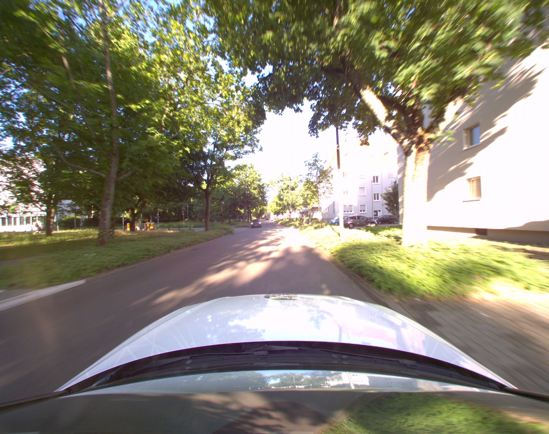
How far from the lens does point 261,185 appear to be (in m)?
45.6

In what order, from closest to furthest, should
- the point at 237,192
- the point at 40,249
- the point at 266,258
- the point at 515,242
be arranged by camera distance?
1. the point at 266,258
2. the point at 515,242
3. the point at 40,249
4. the point at 237,192

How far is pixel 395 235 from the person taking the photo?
6.46m

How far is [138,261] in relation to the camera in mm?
7733

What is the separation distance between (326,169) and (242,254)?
35.8ft

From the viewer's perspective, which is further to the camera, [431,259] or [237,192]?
[237,192]

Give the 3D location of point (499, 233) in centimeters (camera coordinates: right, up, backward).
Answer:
(1046, -81, -970)

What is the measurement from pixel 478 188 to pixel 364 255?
10.3 metres

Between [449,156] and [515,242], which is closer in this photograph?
[515,242]

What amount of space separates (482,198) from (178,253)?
1537 centimetres

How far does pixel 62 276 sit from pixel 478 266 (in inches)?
368

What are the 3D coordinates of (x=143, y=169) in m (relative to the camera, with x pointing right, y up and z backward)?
(-6.22, 2.13, -9.47)

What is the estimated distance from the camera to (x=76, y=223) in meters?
41.7

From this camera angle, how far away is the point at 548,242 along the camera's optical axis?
26.1ft

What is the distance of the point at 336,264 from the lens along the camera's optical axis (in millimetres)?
6365

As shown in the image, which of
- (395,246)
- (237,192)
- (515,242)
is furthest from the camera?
(237,192)

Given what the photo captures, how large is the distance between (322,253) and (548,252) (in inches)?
265

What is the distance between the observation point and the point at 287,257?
8.09m

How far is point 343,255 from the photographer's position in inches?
254

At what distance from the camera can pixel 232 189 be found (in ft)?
132

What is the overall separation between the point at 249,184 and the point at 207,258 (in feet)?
116

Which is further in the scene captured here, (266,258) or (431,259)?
(266,258)

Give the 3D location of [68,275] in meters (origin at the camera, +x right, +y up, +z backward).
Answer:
(-5.54, -1.56, -5.42)
